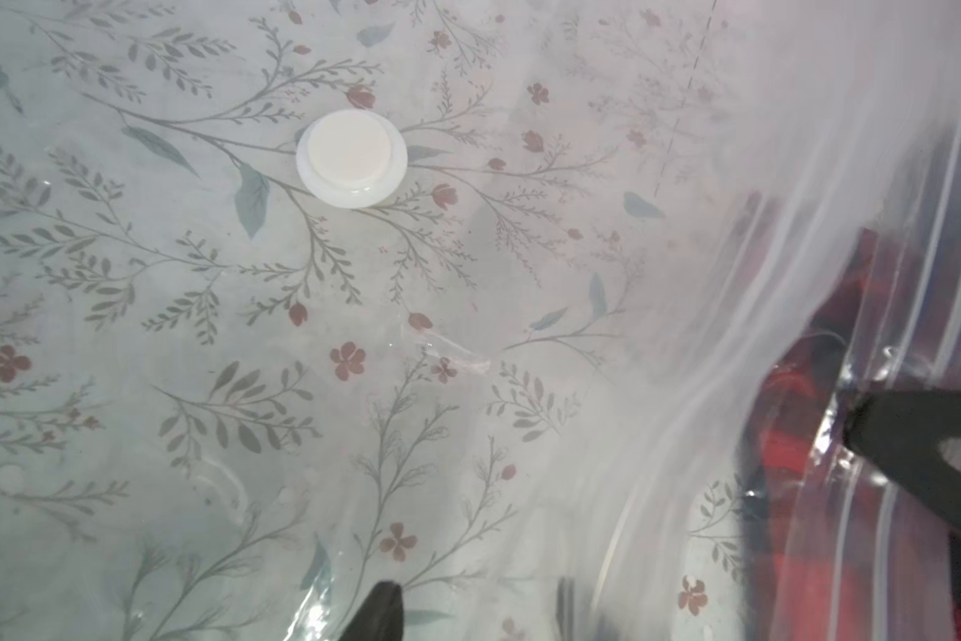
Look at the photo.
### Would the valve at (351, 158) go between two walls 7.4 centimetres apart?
yes

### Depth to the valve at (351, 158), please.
0.220 metres

